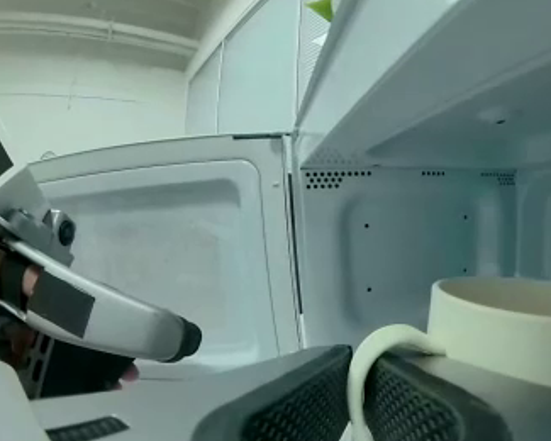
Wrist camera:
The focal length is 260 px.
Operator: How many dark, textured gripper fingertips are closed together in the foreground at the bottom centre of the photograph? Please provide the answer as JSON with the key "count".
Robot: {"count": 2}
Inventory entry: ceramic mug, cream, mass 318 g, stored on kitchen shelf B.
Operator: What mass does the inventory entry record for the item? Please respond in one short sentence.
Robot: The recorded mass is 318 g.
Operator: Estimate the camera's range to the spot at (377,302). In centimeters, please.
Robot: Approx. 23.9 centimetres.
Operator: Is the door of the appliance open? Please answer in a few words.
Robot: Yes, it is open.
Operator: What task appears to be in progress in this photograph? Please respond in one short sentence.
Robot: A gripper is moving a mug into or out of a microwave oven.
